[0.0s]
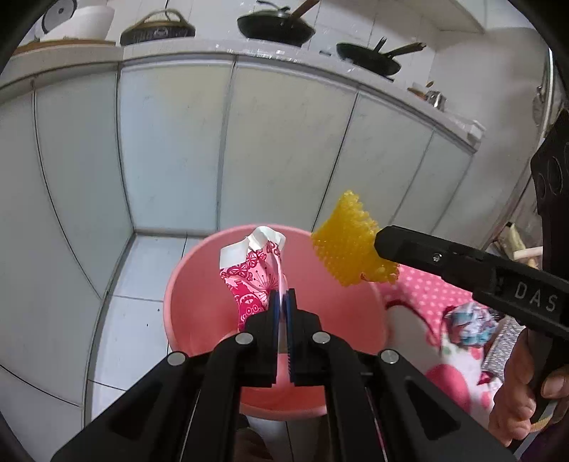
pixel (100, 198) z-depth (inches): 19.2
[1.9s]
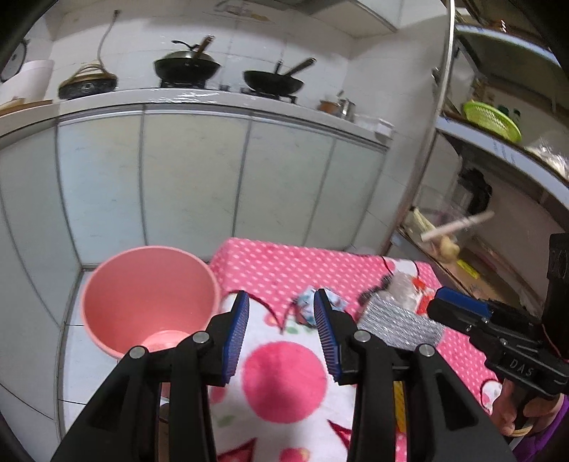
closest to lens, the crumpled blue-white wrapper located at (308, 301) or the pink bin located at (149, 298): crumpled blue-white wrapper
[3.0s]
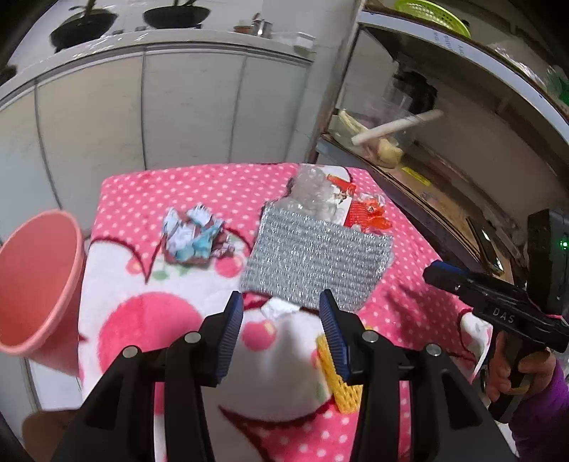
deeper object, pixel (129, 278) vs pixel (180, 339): pixel (129, 278)
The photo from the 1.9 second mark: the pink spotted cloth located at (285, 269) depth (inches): 15.3
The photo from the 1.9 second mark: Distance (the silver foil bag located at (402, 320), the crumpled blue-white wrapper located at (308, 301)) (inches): 5.5
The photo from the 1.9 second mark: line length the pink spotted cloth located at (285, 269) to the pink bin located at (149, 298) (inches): 10.8
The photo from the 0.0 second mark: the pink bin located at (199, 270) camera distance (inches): 9.1
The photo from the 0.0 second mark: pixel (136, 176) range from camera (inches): 24.9
